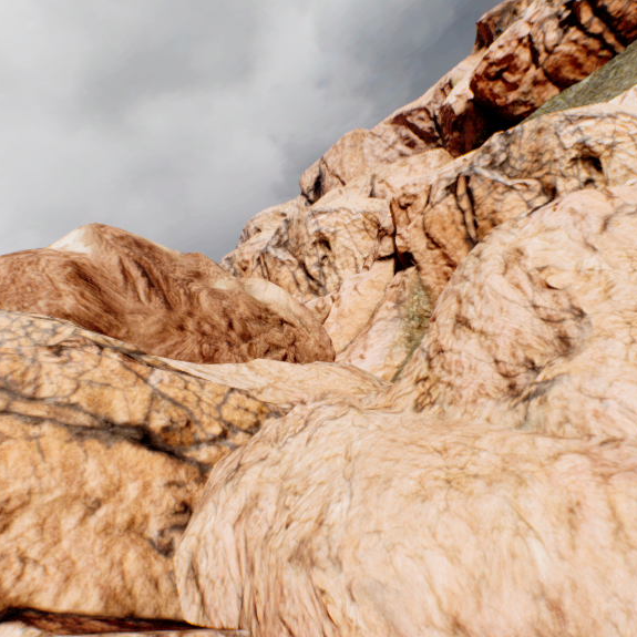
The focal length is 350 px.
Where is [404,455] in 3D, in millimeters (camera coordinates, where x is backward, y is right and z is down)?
(-4384, 1085, 1713)

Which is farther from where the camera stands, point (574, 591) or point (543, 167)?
point (543, 167)

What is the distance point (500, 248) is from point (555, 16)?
61.3m

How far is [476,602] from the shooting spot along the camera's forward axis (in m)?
2.82

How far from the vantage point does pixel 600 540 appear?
2658 mm

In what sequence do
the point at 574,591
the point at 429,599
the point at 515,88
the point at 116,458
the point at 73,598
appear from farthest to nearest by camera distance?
the point at 515,88, the point at 116,458, the point at 73,598, the point at 429,599, the point at 574,591

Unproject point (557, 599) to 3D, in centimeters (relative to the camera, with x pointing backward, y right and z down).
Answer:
(-260, 180, 212)

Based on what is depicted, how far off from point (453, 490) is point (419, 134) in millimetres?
88650

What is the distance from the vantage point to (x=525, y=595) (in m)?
2.68

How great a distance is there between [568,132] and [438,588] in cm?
2209

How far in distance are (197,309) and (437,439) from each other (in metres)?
12.2

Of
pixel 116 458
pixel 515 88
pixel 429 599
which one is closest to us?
pixel 429 599

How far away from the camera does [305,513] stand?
4.43 meters

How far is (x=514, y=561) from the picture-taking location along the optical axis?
2831mm

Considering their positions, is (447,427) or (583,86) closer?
(447,427)

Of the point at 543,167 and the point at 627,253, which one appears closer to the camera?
the point at 627,253

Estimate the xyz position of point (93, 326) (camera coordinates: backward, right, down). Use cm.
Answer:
(-1136, -699, 24)

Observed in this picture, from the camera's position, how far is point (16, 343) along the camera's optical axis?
8111mm

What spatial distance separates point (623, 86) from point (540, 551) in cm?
4562

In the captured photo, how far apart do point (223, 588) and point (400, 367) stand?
1628 centimetres

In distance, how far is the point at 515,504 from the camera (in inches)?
124

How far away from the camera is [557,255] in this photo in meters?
5.34

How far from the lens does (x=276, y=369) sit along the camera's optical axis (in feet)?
50.1
